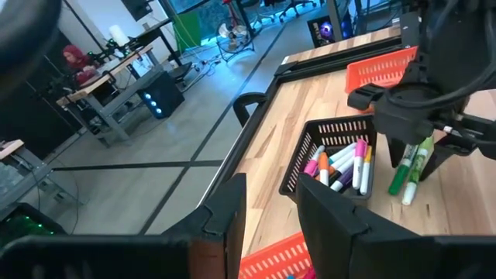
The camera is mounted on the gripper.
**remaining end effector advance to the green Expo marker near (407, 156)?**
About 20.2cm

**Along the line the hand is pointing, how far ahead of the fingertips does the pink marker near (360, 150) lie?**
About 24.0cm

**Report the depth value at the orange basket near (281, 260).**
About 27.5cm

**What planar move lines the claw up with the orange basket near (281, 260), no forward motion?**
Right: 2.5cm and down: 16.2cm

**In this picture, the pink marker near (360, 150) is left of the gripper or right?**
Right

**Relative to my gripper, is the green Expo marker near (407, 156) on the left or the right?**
Right

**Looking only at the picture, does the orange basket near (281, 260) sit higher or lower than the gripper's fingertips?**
Lower

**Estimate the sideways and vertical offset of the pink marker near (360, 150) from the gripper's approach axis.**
Right: 15.0cm and down: 8.0cm

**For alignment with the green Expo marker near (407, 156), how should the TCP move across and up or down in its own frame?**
Right: 19.4cm and down: 7.2cm

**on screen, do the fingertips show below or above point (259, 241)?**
Above

